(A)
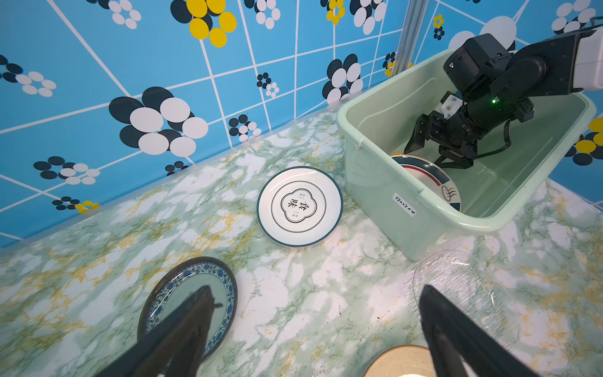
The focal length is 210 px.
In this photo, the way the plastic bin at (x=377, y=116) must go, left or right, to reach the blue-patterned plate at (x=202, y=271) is left.
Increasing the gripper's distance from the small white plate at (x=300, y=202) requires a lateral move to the right.
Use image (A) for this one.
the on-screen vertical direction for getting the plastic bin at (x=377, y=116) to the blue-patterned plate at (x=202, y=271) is down
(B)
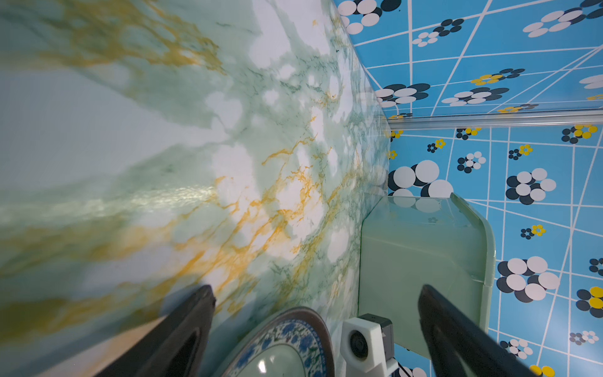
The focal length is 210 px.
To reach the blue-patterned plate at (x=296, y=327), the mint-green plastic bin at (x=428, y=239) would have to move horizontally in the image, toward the left.
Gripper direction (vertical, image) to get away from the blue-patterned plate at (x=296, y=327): up.
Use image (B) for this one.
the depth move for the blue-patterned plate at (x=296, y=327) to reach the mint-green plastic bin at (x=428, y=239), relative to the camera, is farther
